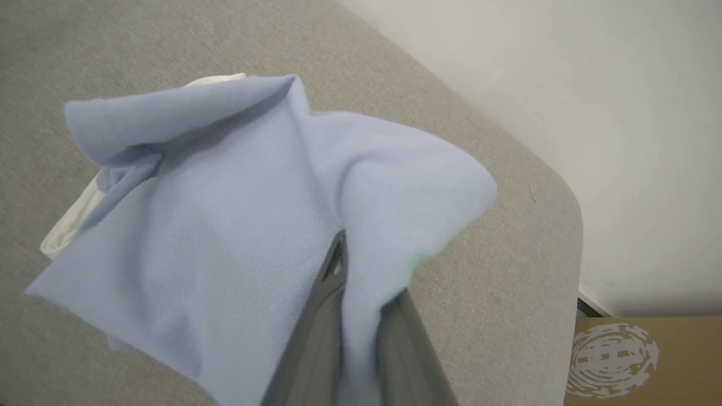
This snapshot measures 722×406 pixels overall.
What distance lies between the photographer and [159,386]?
17.5 cm

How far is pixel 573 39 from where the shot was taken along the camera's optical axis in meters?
0.362

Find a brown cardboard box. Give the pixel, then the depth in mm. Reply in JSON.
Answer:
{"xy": [637, 360], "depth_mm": 627}

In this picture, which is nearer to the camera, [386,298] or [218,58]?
[386,298]

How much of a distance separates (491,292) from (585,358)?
2.429ft

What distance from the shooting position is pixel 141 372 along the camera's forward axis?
0.570ft

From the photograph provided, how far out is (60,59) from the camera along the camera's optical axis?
0.202m

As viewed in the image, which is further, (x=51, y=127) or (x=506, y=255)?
(x=506, y=255)

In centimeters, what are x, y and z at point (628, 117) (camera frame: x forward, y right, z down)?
(39.7, 40.1, -12.7)

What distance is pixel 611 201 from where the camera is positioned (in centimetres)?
51.4

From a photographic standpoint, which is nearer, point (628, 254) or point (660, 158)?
point (660, 158)

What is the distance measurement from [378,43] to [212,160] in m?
0.298

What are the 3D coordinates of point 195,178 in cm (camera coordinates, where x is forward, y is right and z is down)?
(15.3, -9.1, -1.3)

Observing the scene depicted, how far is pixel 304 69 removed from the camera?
28.6cm

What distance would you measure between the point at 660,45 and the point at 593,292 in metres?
0.674

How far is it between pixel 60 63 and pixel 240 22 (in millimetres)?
155

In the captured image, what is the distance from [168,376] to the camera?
0.581ft

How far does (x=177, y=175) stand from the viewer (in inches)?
6.23
